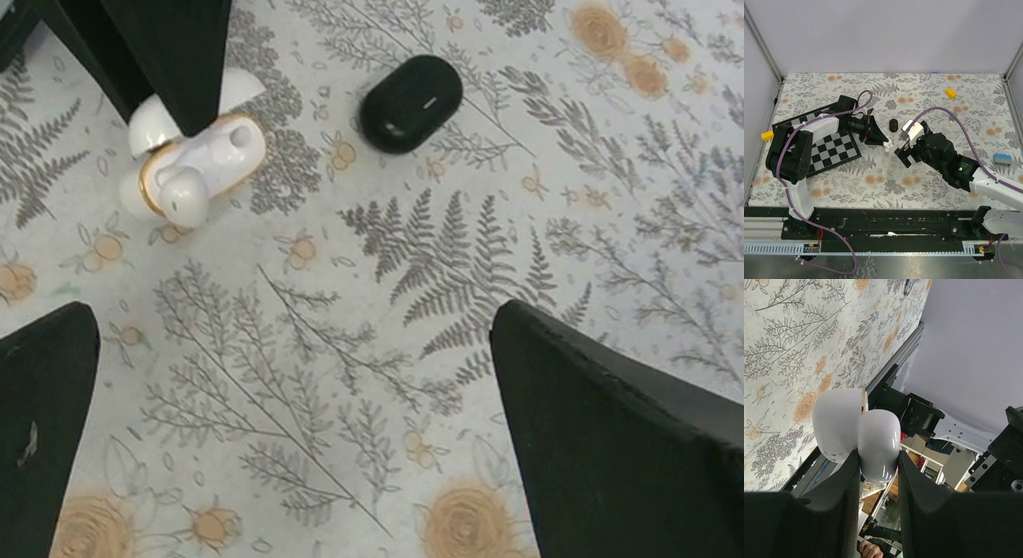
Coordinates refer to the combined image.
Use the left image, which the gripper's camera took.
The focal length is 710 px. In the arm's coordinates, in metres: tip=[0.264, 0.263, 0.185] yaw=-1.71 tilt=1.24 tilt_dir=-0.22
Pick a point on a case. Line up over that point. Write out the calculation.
Case: pixel (204, 170)
Where the gripper would land: (206, 407)
Error right in the picture ~ -0.015 m
Error up in the picture ~ 0.066 m
Picture right, in the arm's axes = (cos(yaw), sin(yaw)) = (cos(-1.71), sin(-1.71)) = (-0.139, -0.990)
Picture up, in the arm's axes = (-sin(yaw), cos(yaw)) = (0.990, -0.139)
Move = error right * picture right + error up * picture up = -0.015 * (-0.139, -0.990) + 0.066 * (0.990, -0.139) = (0.067, 0.006) m
New position = tip + move = (0.264, 0.263) + (0.067, 0.006) = (0.331, 0.269) m
Distance to move = sqrt(0.067**2 + 0.006**2) = 0.067 m
Lined up to begin with (within 0.02 m)? 0.067 >= 0.02, so no
